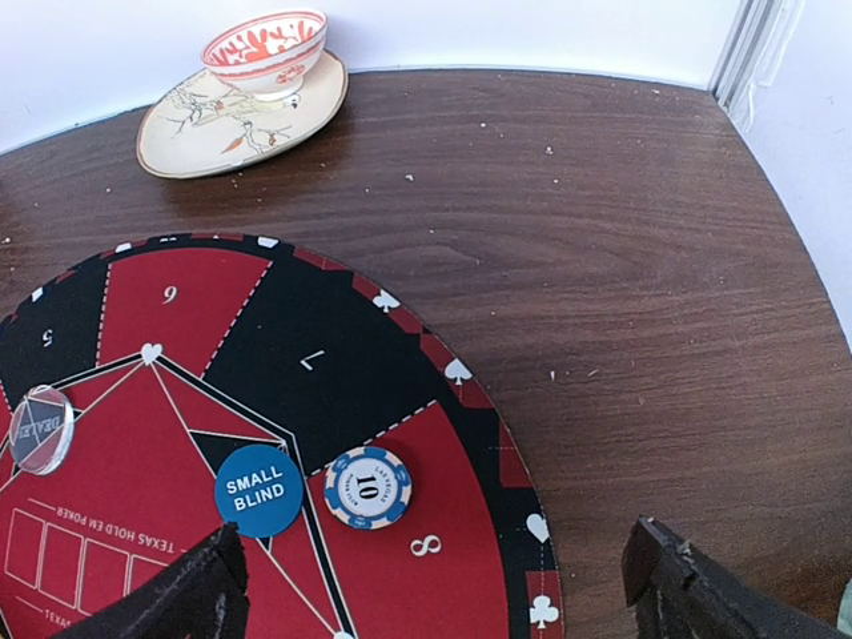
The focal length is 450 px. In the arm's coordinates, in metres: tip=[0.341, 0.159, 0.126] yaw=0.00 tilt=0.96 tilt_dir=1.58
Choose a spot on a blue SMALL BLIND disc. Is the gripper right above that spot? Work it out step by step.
Blue SMALL BLIND disc: at (258, 491)
Where the gripper would land: (445, 560)
Gap right in the image ≈ -0.092 m
Gap up in the image ≈ 0.031 m
Image right, in the arm's axes = (cos(yaw), sin(yaw)) = (cos(0.00), sin(0.00)) = (1.000, 0.000)
Image up, in the arm's axes = (-sin(yaw), cos(yaw)) = (0.000, 1.000)
Move = gap right · image right + gap up · image up = -0.092 · (1.000, 0.000) + 0.031 · (0.000, 1.000) = (-0.092, 0.031) m
Target = tip + move = (0.341, 0.159) + (-0.092, 0.031) = (0.249, 0.190) m
Length of the move = √((-0.092)² + 0.031²) = 0.097 m
Lined up (within 0.02 m)? 0.097 ≥ 0.02, so no
